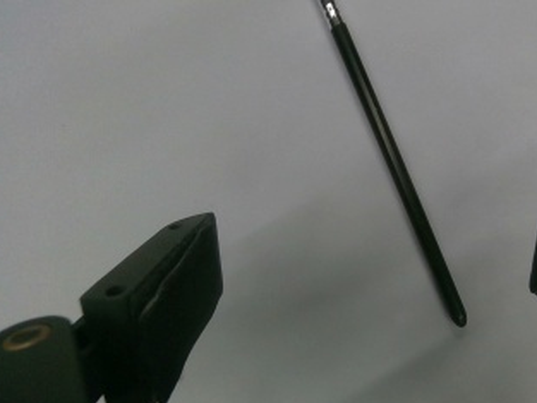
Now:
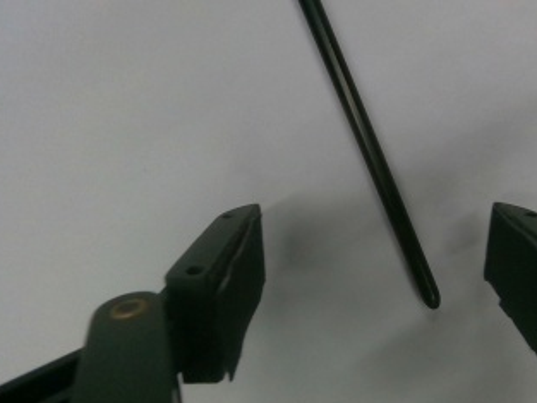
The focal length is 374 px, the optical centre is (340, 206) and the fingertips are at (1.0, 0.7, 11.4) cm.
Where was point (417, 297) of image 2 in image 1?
[444, 313]
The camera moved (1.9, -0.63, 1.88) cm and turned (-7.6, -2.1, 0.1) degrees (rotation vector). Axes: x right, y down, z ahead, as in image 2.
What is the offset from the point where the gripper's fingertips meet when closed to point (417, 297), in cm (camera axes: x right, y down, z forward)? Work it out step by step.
In image 1: (444, 313)
Lens distortion: small
Corrected for the turn = (444, 313) rotated by (7.6, 2.1, -0.1) degrees = (456, 262)
Parallax in x = 456 - 417 = 39 px
Pixels from centre = 456 - 340 = 116 px
Depth = (focal length * move right - pixels from centre * move ahead) / parallax = (374 * 1.9 - 116 * 1.88) / 39 = (710.6 - 218.08) / 39 = 492.52 / 39 = 12.6 cm
Right of the camera = (x - centre x) * depth / focal length = (417 - 340) * 12.6 / 374 = 2.6 cm
Down from the camera = (y - centre y) * depth / focal length = (297 - 206) * 12.6 / 374 = 3.1 cm
From the fingertips = (right, down, depth) - fingertips = (2.6, 3.1, 12.6) - (1.0, 0.7, 11.4) = (1.6, 2.4, 1.2) cm
Would the fingertips close on that exact spot? no
